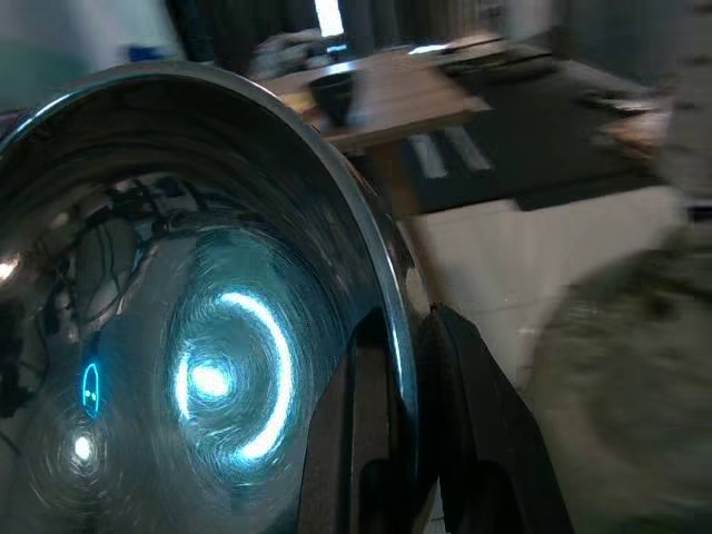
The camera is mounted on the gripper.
- pixel [269, 294] vs pixel [343, 431] depth delta: 2.7 inches
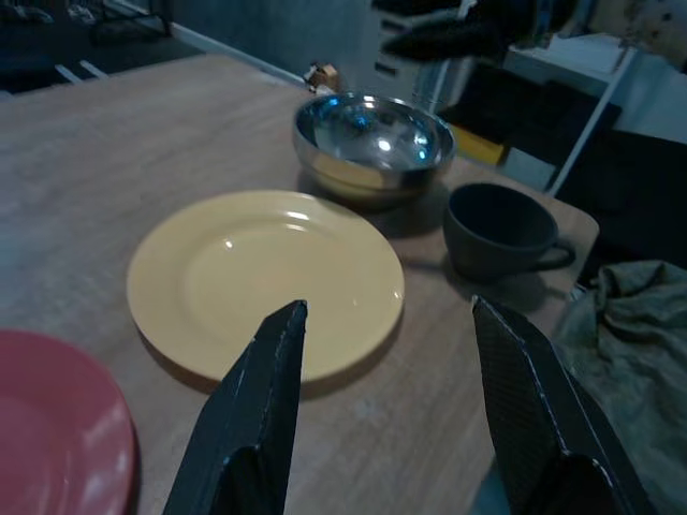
- pixel [257, 137] vs pixel [221, 234] depth delta: 6.3 inches
